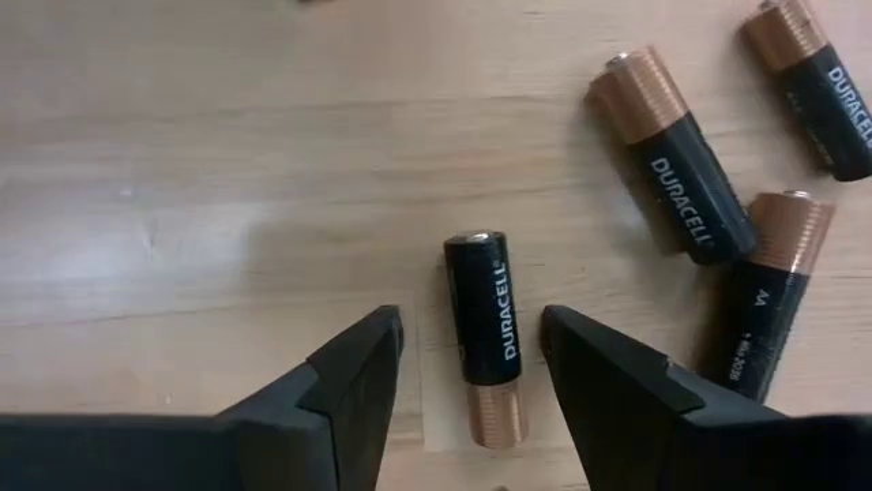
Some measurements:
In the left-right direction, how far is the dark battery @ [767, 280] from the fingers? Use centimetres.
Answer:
right 5.8 centimetres
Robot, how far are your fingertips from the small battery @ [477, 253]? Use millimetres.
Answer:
around 28 millimetres
